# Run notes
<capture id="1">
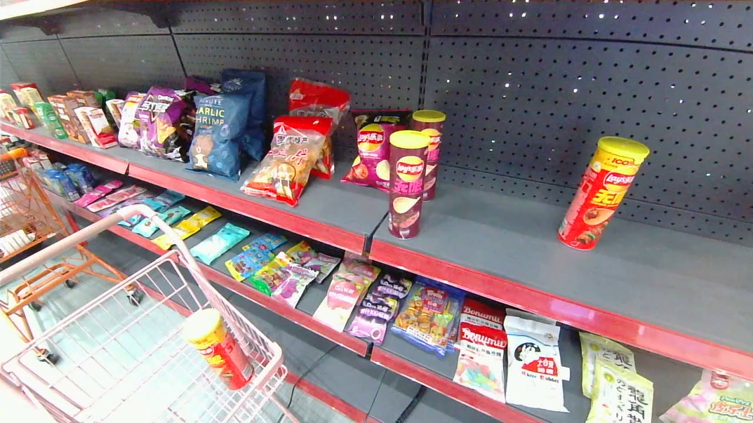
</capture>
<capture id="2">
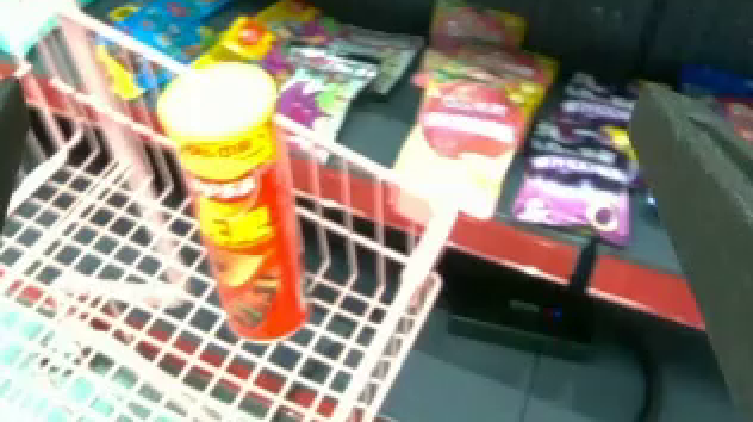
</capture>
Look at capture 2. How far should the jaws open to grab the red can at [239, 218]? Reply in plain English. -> Somewhere near 0.062 m.
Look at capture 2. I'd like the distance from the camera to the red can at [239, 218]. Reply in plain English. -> About 0.467 m from the camera.
